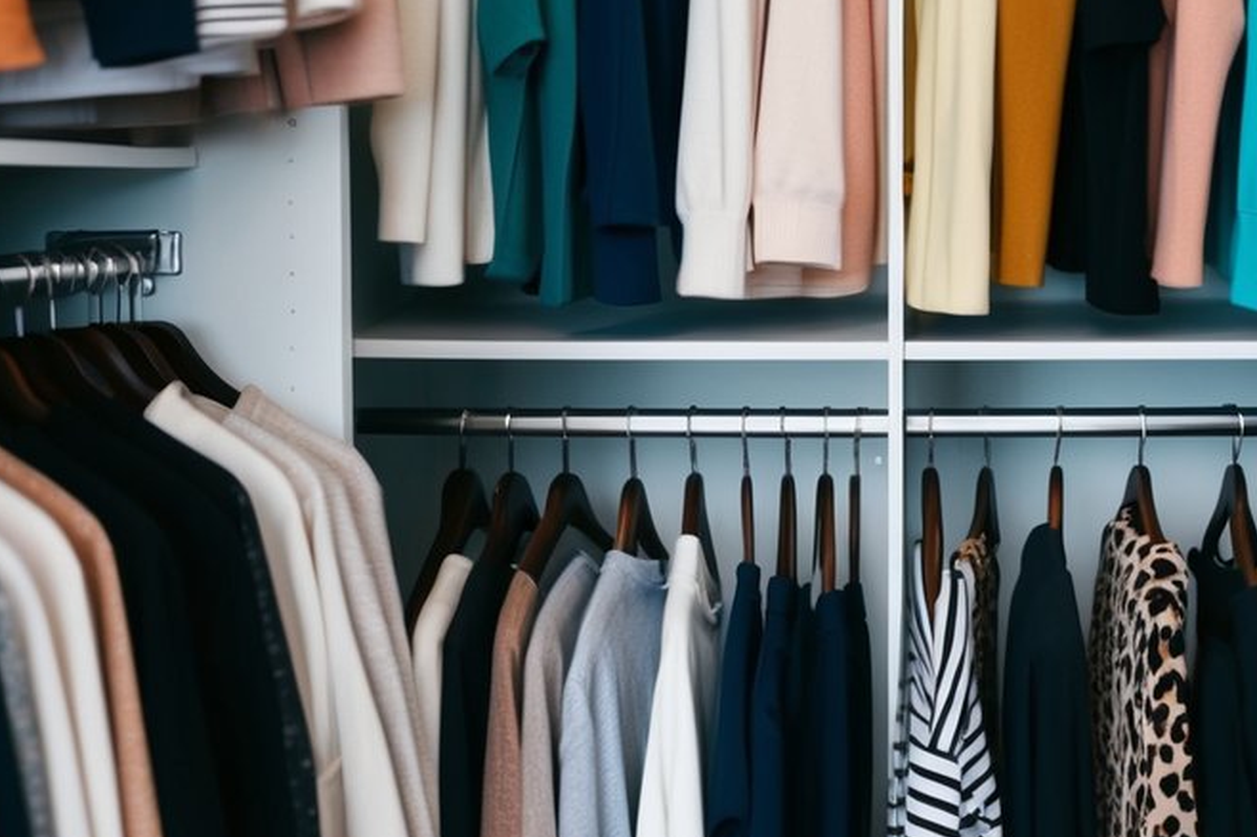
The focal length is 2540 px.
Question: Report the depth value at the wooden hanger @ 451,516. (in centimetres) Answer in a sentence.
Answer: The z-distance from the camera to the wooden hanger @ 451,516 is 264.0 centimetres.

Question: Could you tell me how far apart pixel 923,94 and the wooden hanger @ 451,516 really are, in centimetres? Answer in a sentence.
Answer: Pixel 923,94 and the wooden hanger @ 451,516 are 65.7 centimetres apart.

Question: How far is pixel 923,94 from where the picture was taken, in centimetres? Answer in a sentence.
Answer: The distance between the lens and pixel 923,94 is 259.4 centimetres.

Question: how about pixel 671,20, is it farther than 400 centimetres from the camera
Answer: no

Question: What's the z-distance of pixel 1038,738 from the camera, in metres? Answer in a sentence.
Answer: Along the camera's viewing axis, pixel 1038,738 is 2.416 metres out.

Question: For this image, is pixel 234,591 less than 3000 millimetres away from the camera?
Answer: yes

